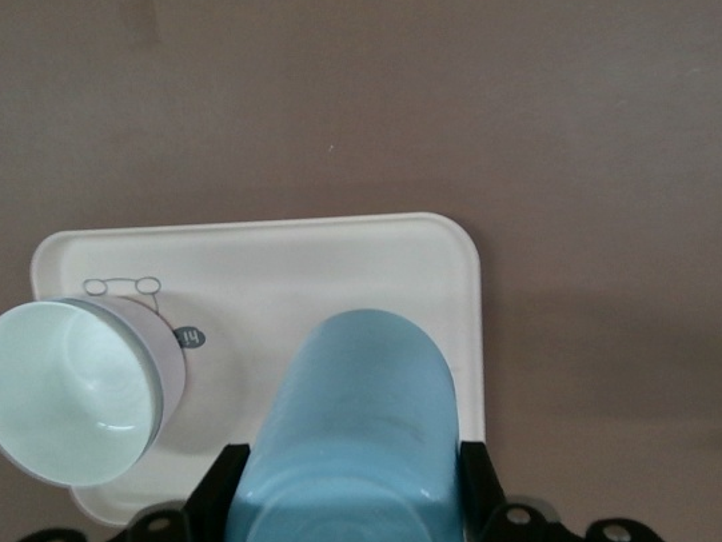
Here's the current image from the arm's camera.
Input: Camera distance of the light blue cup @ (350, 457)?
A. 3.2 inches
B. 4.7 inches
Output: B
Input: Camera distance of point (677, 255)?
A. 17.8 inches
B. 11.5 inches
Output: B
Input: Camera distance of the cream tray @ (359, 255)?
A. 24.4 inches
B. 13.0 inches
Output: B
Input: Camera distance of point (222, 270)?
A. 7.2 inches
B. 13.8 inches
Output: B
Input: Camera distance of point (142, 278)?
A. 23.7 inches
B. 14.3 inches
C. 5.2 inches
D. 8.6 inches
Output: B
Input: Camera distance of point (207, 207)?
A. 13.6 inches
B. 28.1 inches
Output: A
